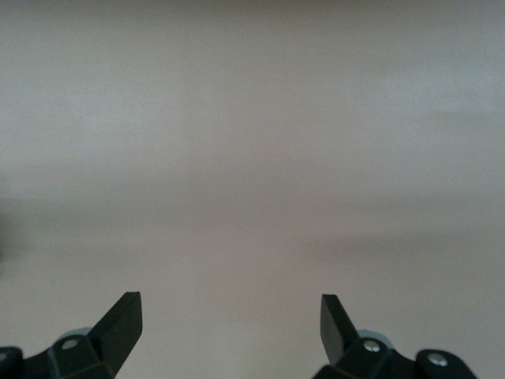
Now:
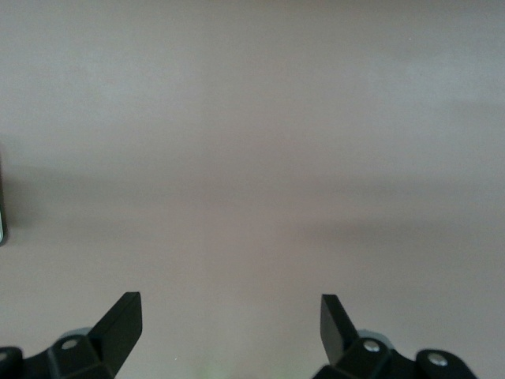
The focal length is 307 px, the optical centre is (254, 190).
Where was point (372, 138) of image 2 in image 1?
[356, 153]
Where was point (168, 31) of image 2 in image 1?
[147, 60]
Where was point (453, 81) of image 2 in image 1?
[431, 92]
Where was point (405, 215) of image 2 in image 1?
[397, 229]
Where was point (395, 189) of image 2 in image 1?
[384, 202]
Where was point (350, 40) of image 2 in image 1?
[326, 59]
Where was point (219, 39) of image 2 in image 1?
[197, 65]
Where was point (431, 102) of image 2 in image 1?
[411, 114]
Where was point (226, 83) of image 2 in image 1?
[206, 107]
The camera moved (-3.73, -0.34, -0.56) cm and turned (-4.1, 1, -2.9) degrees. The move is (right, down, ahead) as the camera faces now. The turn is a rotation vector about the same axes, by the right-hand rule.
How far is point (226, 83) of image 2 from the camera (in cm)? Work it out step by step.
In image 1: (206, 107)
Lens distortion: small
Corrected for the turn = (206, 107) rotated by (4.1, -1, 2.9) degrees = (204, 80)
Disparity in x = 204 - 226 = -22 px
Pixels from centre = 204 - 254 = -50 px
Depth = (focal length * move right - pixels from centre * move ahead) / disparity = (307 * (-3.73) - (-50) * (-0.56)) / (-22) = (-1145.11 - 28) / (-22) = -1173.11 / (-22) = 53.3 cm
